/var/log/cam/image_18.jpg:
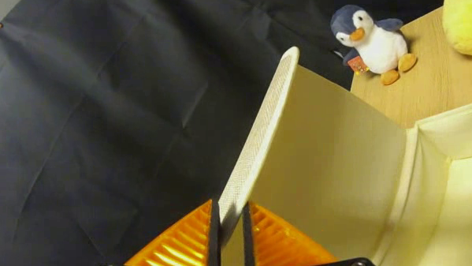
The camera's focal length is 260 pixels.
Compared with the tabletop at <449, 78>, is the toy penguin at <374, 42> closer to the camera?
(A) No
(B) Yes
A
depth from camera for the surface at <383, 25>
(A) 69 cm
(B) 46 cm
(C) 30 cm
B
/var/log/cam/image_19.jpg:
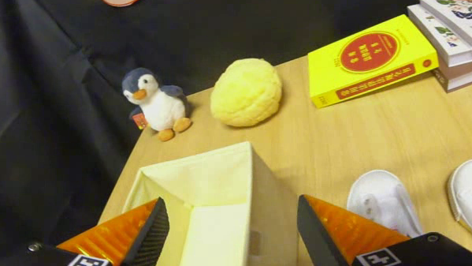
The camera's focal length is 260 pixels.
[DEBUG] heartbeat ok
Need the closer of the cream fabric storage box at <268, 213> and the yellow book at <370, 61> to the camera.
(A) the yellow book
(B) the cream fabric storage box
B
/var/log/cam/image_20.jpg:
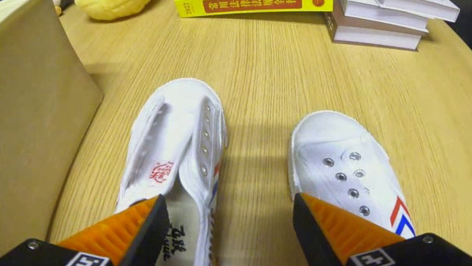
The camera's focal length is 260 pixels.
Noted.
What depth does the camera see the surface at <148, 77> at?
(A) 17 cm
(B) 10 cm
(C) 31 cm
C
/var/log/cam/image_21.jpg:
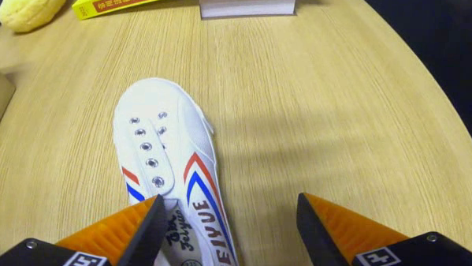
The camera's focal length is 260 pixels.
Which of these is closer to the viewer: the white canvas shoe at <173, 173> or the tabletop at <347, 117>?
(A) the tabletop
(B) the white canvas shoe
B
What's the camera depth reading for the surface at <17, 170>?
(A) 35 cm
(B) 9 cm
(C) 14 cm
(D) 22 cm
D
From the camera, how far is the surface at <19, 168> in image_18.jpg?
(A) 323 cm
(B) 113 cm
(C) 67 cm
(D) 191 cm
C
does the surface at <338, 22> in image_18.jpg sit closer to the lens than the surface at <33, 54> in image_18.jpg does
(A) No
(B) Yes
B
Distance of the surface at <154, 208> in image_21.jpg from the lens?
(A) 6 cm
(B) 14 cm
B
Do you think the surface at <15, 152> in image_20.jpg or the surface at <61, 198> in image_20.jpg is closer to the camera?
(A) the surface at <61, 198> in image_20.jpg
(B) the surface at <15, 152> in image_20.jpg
B
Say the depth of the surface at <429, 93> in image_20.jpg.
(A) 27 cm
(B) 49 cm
A
